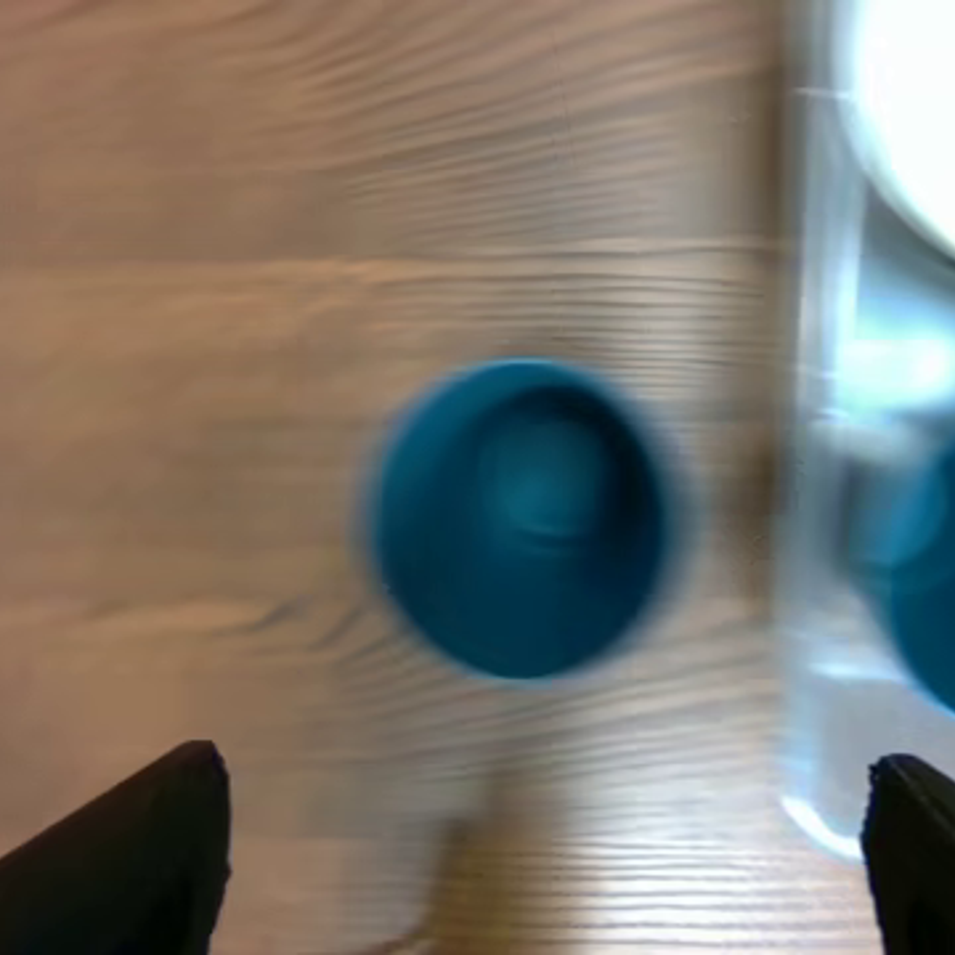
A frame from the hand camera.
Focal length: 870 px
From the tips of the fingers, how far is it to the blue bowl at (518,508)?
A. 21.3 cm
B. 42.3 cm
C. 59.6 cm
D. 30.0 cm
Answer:
D. 30.0 cm
